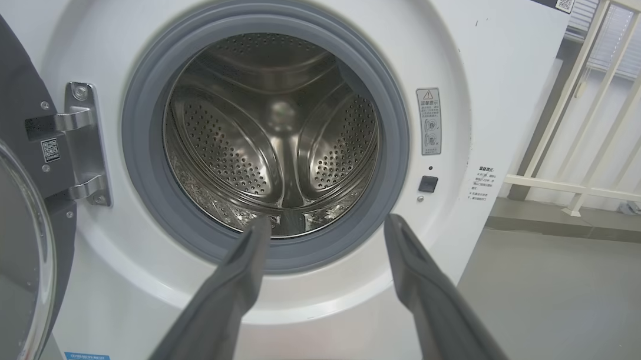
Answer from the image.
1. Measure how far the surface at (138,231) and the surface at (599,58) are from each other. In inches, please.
69.0
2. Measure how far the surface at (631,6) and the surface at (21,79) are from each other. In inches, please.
72.4
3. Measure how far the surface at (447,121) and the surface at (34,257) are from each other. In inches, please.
15.2
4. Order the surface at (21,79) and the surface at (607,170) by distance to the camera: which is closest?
surface at (21,79)
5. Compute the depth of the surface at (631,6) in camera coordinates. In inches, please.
41.3
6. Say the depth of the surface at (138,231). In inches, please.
14.0
